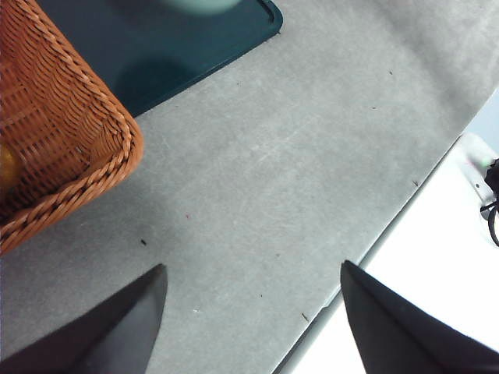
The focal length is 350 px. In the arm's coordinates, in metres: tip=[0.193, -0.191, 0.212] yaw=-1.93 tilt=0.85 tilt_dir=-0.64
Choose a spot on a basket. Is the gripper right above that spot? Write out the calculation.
Basket: at (75, 139)
Spot straight below the gripper: (187, 321)
Offset right in the image ≈ -0.106 m
Offset up in the image ≈ 0.137 m
Image right, in the arm's axes = (cos(yaw), sin(yaw)) = (cos(-1.93), sin(-1.93)) = (-0.352, -0.936)
Image up, in the arm's axes = (-sin(yaw), cos(yaw)) = (0.936, -0.352)
Move = offset right × image right + offset up × image up = -0.106 × (-0.352, -0.936) + 0.137 × (0.936, -0.352) = (0.166, 0.051) m
Goal = tip + move = (0.193, -0.191) + (0.166, 0.051) = (0.359, -0.140) m
Length of the move = √(0.166² + 0.051²) = 0.174 m
Lined up (within 0.02 m)? 0.174 ≥ 0.02, so no
